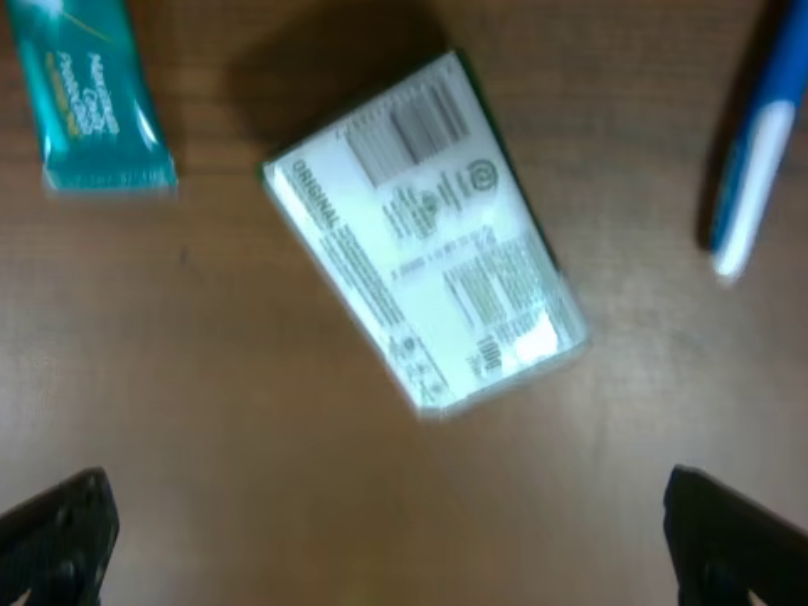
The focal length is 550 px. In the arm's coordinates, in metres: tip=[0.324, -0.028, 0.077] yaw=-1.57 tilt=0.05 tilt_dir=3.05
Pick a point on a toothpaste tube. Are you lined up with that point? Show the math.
Toothpaste tube: pixel (96, 120)
Where the gripper would land: (379, 328)
Gap right in the image ≈ -0.073 m
Gap up in the image ≈ 0.052 m
Image right, in the arm's axes = (cos(yaw), sin(yaw)) = (cos(-1.57), sin(-1.57)) = (0.001, -1.000)
Image up, in the arm's axes = (-sin(yaw), cos(yaw)) = (1.000, 0.001)
Move = gap right × image right + gap up × image up = -0.073 × (0.001, -1.000) + 0.052 × (1.000, 0.001) = (0.052, 0.073) m
Goal = tip + move = (0.324, -0.028) + (0.052, 0.073) = (0.376, 0.045) m
Distance to move = √(0.052² + 0.073²) = 0.090 m
Lined up (within 0.02 m)? 0.090 ≥ 0.02, so no
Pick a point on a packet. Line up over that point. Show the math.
Packet: pixel (394, 187)
Where the gripper would land: (379, 328)
Gap right in the image ≈ 0.004 m
Gap up in the image ≈ 0.039 m
Image right, in the arm's axes = (cos(yaw), sin(yaw)) = (cos(-1.57), sin(-1.57)) = (0.001, -1.000)
Image up, in the arm's axes = (-sin(yaw), cos(yaw)) = (1.000, 0.001)
Move = gap right × image right + gap up × image up = 0.004 × (0.001, -1.000) + 0.039 × (1.000, 0.001) = (0.039, -0.004) m
Goal = tip + move = (0.324, -0.028) + (0.039, -0.004) = (0.363, -0.032) m
Distance to move = √(0.039² + (-0.004)²) = 0.039 m
Lined up before moving (within 0.02 m)? 0.039 ≥ 0.02, so no
